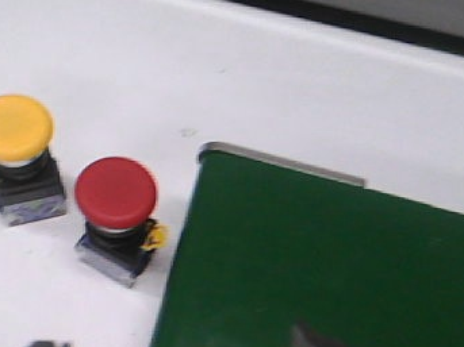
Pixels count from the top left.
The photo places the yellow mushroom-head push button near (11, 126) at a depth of twelve inches.
